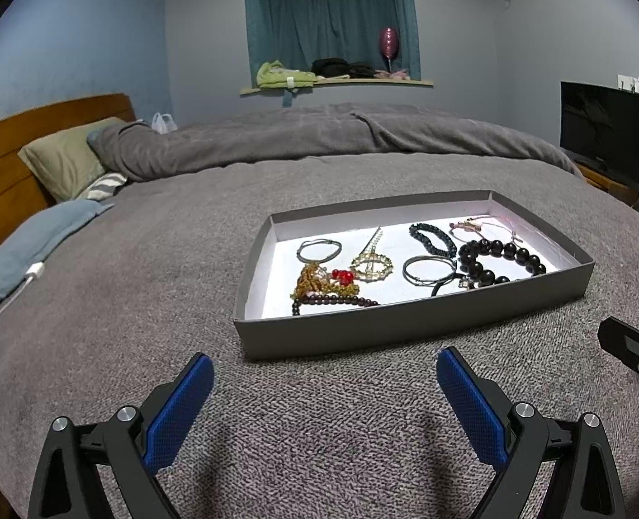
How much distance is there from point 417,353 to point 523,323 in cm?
8.7

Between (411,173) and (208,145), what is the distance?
0.669m

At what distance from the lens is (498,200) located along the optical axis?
0.299 m

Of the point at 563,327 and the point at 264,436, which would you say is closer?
the point at 264,436

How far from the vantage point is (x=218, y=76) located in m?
1.885

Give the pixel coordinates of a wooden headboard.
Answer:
[1,167]

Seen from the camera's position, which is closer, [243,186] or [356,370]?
[356,370]

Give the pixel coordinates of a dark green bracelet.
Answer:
[432,239]

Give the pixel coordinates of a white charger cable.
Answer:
[32,273]

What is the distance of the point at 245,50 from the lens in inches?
70.19

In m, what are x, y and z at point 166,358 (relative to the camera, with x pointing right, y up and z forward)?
(-0.110, -0.068, 0.168)

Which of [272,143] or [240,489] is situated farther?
[272,143]

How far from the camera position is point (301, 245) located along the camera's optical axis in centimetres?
30.6

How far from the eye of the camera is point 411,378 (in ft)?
0.457

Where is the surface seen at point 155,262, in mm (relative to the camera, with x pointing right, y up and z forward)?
(-217, -1, 323)

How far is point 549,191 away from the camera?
0.414 metres

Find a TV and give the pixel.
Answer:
(606, 131)

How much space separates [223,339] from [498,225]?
0.323 m

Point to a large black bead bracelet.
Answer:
[498,259]

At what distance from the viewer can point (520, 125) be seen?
166.5 centimetres

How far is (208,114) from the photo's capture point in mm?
2053

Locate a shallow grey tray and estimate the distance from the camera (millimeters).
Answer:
[417, 323], 157 millimeters

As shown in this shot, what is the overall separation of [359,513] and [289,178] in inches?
23.02
